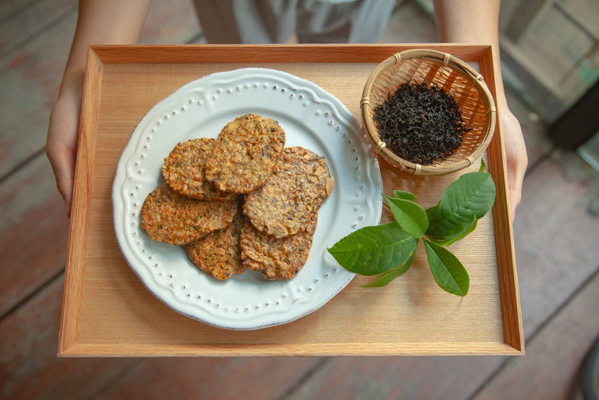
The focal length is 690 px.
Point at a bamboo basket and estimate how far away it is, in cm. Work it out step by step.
Location: (445, 80)
Opposite edges: (374, 69), (490, 138)
Size in pixels = sqrt((490 - 374)**2 + (138 - 69)**2) = 135 px
Physical size ~ 11.9 cm
Depth = focal length * physical size / size in pixels = 690 * 11.9 / 135 = 60.8 cm
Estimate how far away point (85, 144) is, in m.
0.625
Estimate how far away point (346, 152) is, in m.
0.623
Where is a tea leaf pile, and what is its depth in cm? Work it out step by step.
Location: (420, 123)
Opposite edges: (375, 108), (461, 136)
Size in pixels = sqrt((461 - 375)**2 + (136 - 108)**2) = 90 px
Physical size ~ 8.0 cm
Depth = focal length * physical size / size in pixels = 690 * 8.0 / 90 = 61.3 cm
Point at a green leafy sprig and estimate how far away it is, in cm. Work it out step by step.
Location: (413, 228)
Opposite edges: (347, 269), (493, 198)
Size in pixels = sqrt((493 - 347)**2 + (269 - 198)**2) = 162 px
Physical size ~ 13.4 cm
Depth = focal length * physical size / size in pixels = 690 * 13.4 / 162 = 57.1 cm
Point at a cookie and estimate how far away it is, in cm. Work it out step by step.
Location: (183, 216)
Opposite edges: (141, 216), (234, 214)
Size in pixels = sqrt((234 - 141)**2 + (216 - 214)**2) = 93 px
Physical size ~ 8.1 cm
Depth = focal length * physical size / size in pixels = 690 * 8.1 / 93 = 60.1 cm
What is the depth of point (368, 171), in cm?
61.4
